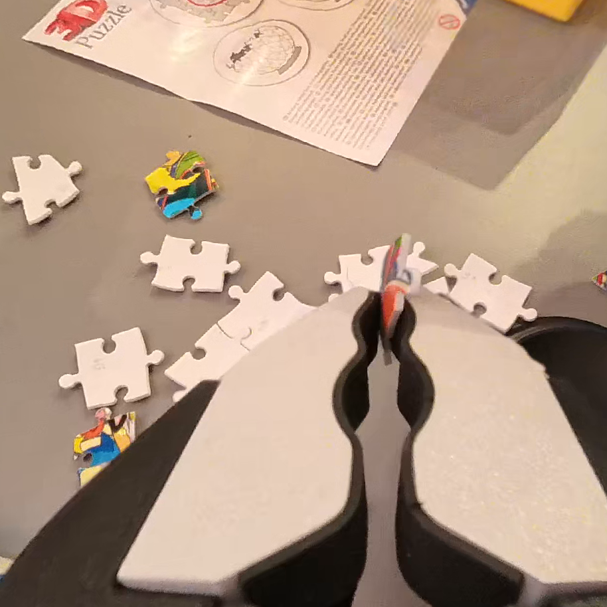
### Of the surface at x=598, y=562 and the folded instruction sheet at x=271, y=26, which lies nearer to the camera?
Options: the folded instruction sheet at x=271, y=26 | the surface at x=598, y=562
the surface at x=598, y=562

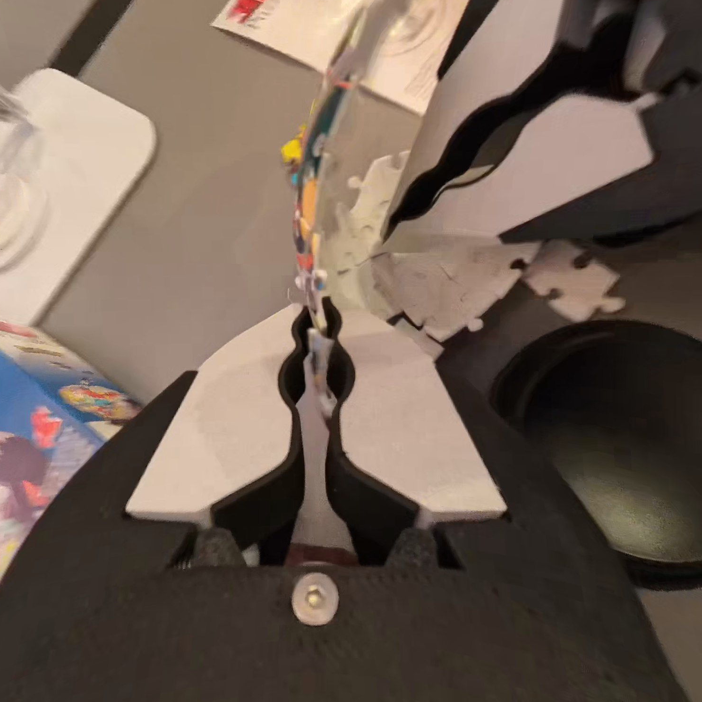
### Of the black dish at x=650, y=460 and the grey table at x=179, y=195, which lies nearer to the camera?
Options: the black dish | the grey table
the black dish

